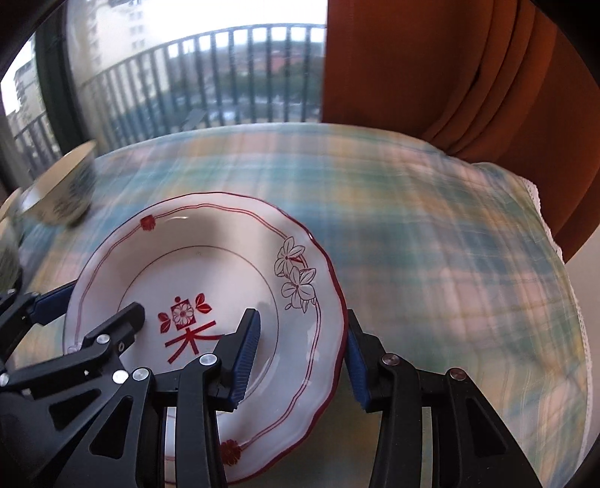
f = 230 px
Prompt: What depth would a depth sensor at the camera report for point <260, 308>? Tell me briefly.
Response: It's roughly 13.2 centimeters from the lens.

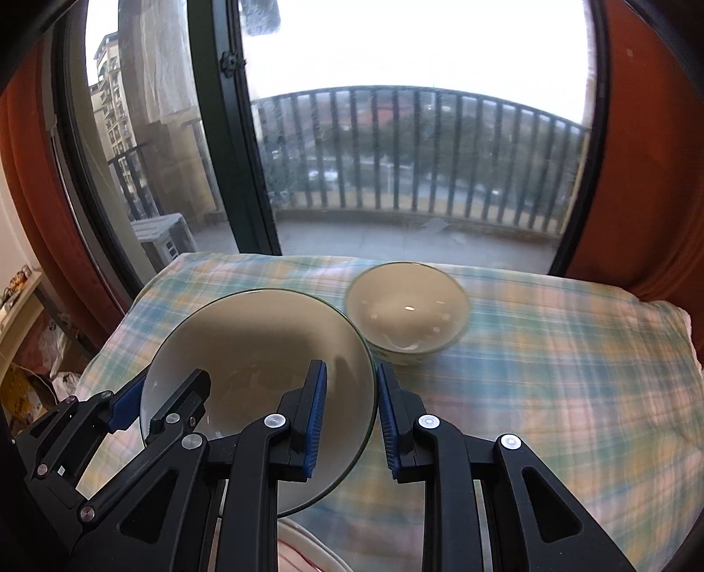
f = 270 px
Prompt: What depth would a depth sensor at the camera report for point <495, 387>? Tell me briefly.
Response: It's roughly 25.4 centimeters from the lens.

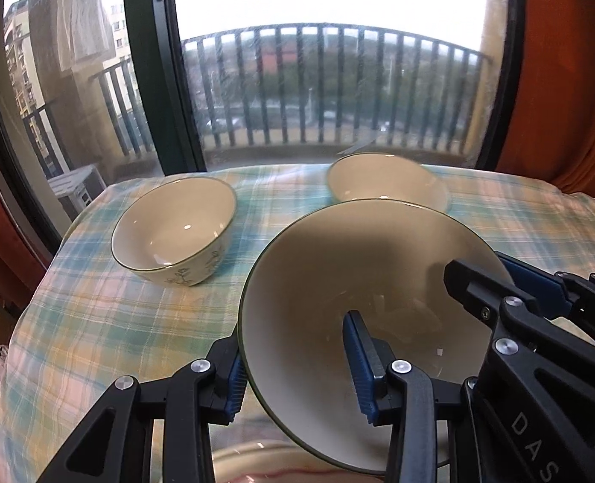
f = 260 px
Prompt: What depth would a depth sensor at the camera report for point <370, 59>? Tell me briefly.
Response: It's roughly 40.8 centimeters from the lens.

